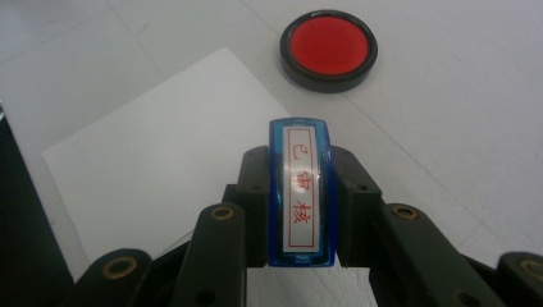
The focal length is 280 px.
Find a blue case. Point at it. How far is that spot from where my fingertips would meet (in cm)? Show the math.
Where the fingertips would meet: at (293, 169), depth ≈ 11.2 cm
Blue case: at (302, 182), depth ≈ 8.6 cm
Forward = object depth − fingertip depth = 8.6 − 11.2 = -2.6 cm
Right of the fingertips ≈ 0.1 cm
Down from the fingertips ≈ 0.2 cm
Straight-line distance = √(forward² + right² + down²) = √((-2.6)² + 0.1² + 0.2²) = 2.6 cm
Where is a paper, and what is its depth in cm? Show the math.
Pixel: (146, 166)
Edges: (73, 219), (276, 102)
Apparent size = √((276 − 73)² + (219 − 102)²) = 234 px
Physical size ≈ 14.8 cm
Depth = focal length × physical size ÷ apparent size = 280 × 14.8 ÷ 234 = 17.7 cm
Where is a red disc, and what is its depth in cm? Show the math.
Pixel: (328, 47)
Edges: (290, 46), (368, 46)
Apparent size = 368 − 290 = 78 px
Physical size ≈ 5.5 cm
Depth = focal length × physical size ÷ apparent size = 280 × 5.5 ÷ 78 = 19.7 cm
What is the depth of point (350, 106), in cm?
19.1
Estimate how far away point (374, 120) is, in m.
0.19
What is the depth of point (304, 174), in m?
0.09
